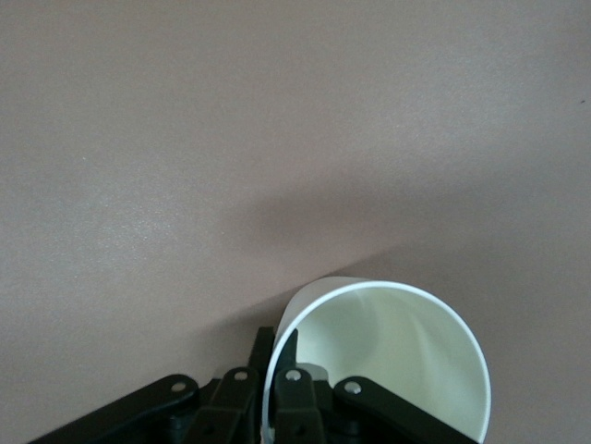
which one closer to camera, the surface at (423,86) or the surface at (425,353)? the surface at (425,353)
I'm wondering how far the surface at (262,200) is from the surface at (399,427). (in meters) around 0.13 metres
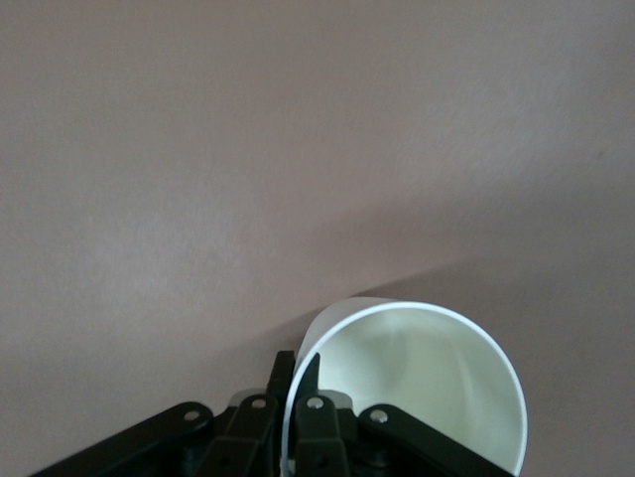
I'm wondering how far the surface at (561,452) is from the surface at (287,210). (in meters) around 0.20 metres
